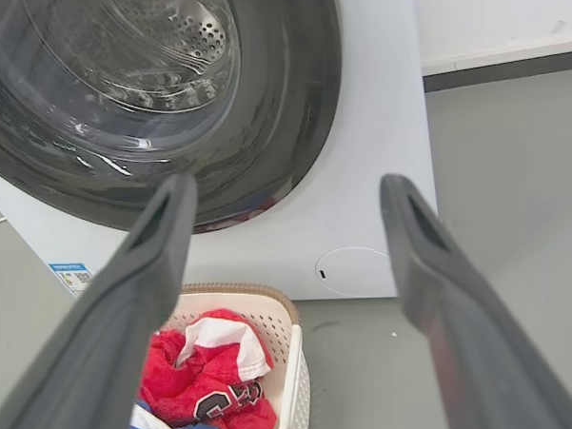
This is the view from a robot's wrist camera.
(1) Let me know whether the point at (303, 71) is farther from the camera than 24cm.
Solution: yes
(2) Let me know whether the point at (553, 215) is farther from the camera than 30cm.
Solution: yes
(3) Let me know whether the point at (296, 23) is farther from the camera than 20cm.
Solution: yes
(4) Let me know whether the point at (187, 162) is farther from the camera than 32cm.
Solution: yes
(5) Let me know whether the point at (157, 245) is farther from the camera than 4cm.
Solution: yes
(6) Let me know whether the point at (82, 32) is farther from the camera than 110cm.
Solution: no
